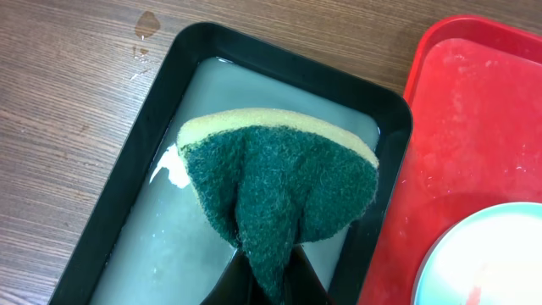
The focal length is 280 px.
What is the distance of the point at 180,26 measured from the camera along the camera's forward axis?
251 mm

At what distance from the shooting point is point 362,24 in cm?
25.6

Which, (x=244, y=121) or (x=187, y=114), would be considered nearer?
(x=244, y=121)

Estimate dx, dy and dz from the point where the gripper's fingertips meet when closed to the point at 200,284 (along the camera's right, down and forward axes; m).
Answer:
(-0.055, 0.070, 0.121)

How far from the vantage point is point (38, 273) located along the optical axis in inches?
8.44

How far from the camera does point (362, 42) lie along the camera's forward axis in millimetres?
253

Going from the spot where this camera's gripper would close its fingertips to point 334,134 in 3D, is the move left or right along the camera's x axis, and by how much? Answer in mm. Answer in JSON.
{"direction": "right", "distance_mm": 17}

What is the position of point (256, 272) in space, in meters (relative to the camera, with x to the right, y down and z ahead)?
(-0.004, 0.031, 0.071)

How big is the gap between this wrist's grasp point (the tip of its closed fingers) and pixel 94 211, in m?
0.146

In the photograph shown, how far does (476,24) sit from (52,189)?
39.0 centimetres

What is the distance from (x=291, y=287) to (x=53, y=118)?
0.264 meters

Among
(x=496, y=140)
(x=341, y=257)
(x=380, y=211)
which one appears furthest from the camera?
(x=496, y=140)

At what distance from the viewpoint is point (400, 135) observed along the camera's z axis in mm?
210

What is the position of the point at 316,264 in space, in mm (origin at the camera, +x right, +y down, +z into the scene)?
(36, 89, 219)

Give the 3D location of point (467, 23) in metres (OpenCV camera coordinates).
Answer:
(0.175, -0.115, 0.241)

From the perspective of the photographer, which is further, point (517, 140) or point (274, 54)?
point (517, 140)

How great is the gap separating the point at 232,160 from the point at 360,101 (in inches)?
7.27

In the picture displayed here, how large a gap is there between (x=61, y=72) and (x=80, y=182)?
0.331 ft

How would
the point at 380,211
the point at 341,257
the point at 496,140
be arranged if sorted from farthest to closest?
1. the point at 496,140
2. the point at 341,257
3. the point at 380,211

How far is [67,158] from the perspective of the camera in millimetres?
228

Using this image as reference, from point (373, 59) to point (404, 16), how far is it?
5.6 cm

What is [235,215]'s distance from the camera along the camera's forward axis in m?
0.074

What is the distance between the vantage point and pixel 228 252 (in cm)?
22.0

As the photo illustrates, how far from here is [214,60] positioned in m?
0.243

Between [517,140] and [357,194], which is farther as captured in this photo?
[517,140]

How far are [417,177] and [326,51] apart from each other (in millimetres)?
137

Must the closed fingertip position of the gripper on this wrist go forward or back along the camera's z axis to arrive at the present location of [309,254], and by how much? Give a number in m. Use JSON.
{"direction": "forward", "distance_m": 0.125}
